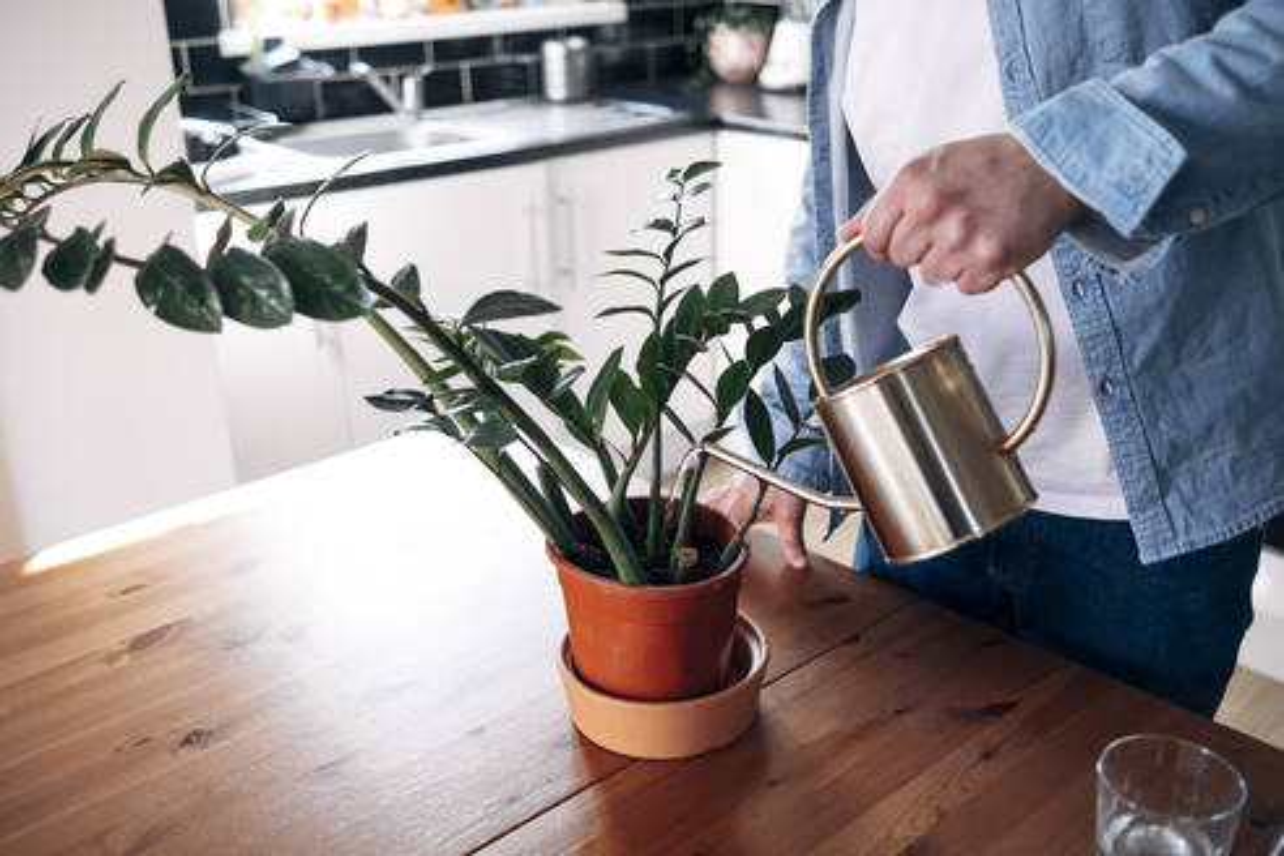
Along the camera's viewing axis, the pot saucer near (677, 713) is 1.5 metres out.
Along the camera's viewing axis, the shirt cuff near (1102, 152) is 1.4 metres out.
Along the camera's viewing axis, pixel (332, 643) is 1.7 metres out.
